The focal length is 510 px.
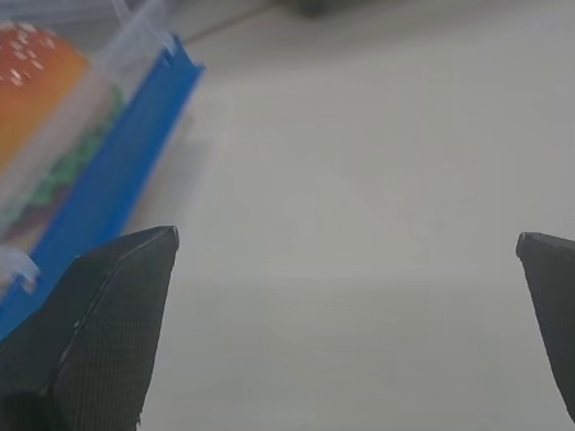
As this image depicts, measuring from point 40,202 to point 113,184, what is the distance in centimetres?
2.5

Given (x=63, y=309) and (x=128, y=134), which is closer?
(x=63, y=309)

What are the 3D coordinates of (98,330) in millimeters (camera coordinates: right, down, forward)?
(-25, 15, 68)

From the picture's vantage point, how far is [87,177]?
0.566 ft

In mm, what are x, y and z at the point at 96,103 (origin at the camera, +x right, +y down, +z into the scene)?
(-69, -41, 188)

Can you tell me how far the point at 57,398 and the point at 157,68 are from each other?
0.173 meters

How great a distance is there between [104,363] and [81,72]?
0.149 metres

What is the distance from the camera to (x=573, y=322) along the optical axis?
0.080 m

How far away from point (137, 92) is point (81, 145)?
1.30 inches

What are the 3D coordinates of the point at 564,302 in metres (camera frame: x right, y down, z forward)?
(0.047, 0.015, 0.083)

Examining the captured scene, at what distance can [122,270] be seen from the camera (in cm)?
7.7

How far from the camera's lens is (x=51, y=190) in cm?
17.0

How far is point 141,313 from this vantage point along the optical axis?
0.083 metres

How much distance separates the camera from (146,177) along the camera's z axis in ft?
0.651

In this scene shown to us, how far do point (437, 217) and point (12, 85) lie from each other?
0.157 m

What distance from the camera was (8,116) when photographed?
17.4cm

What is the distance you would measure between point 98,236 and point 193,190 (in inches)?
2.40

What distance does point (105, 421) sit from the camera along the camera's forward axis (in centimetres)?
7.0

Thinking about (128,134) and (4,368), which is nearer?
(4,368)

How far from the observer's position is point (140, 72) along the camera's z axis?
0.683 ft
